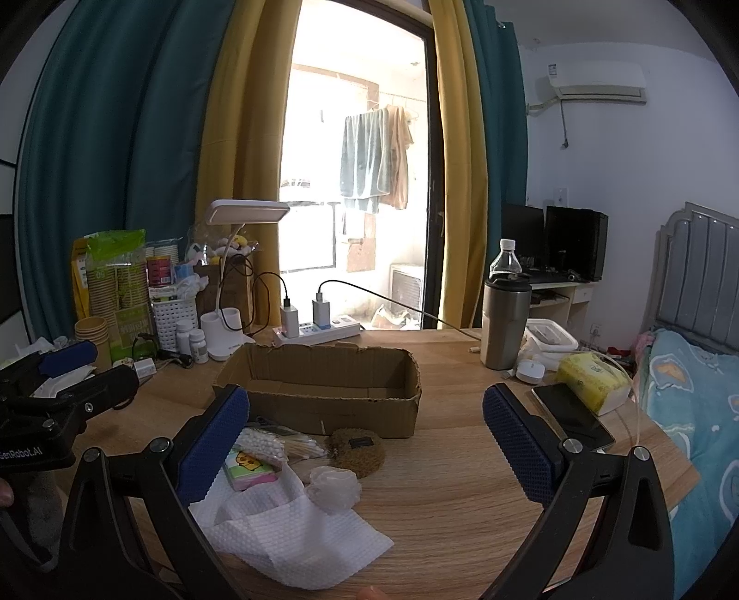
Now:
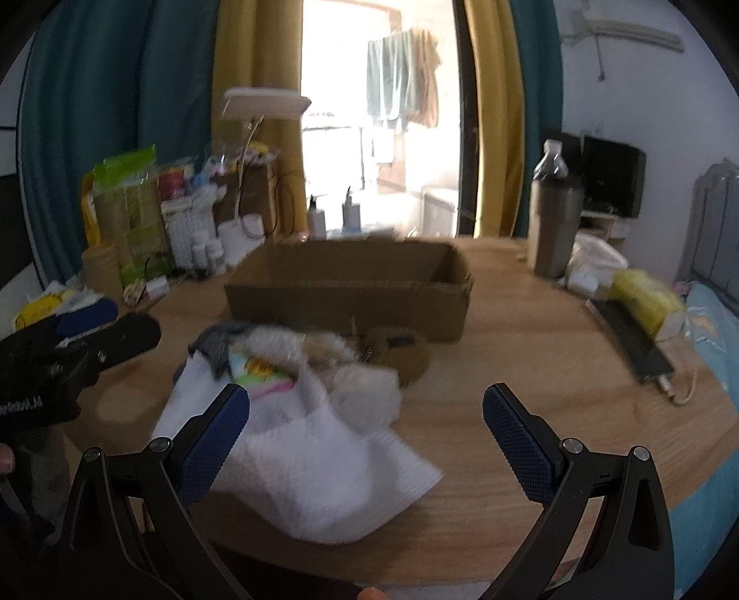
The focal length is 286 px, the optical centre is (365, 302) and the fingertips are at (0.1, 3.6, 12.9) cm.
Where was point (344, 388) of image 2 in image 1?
[317, 483]
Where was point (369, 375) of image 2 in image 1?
[335, 475]
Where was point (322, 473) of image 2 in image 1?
[303, 541]
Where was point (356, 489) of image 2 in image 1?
[328, 552]
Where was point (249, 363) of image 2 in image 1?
[239, 457]
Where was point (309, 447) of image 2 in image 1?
[292, 524]
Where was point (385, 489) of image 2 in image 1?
[350, 552]
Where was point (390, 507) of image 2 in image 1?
[354, 564]
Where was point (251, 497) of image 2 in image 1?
[253, 557]
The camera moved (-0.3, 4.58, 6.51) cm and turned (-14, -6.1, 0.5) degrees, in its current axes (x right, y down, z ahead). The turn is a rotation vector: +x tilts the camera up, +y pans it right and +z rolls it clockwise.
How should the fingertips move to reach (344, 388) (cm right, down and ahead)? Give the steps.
In image 1: (317, 483)
Lens distortion: too large to triangulate
Depth by eye ≈ 16.7 cm
Right of the camera ≈ -1.3 cm
Down from the camera ≈ 5.2 cm
From the fingertips = (right, down, depth) - fingertips = (-1.3, 5.2, 16.7) - (0.1, 3.6, 12.9) = (-1.4, 1.6, 3.8) cm
Between the fingers? no
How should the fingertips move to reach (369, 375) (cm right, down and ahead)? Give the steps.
In image 1: (335, 475)
Lens distortion: too large to triangulate
Depth by eye ≈ 16.9 cm
Right of the camera ≈ 0.2 cm
Down from the camera ≈ 4.5 cm
From the fingertips = (right, down, depth) - fingertips = (0.2, 4.5, 16.9) - (0.1, 3.6, 12.9) = (0.1, 0.9, 4.0) cm
Between the fingers? no
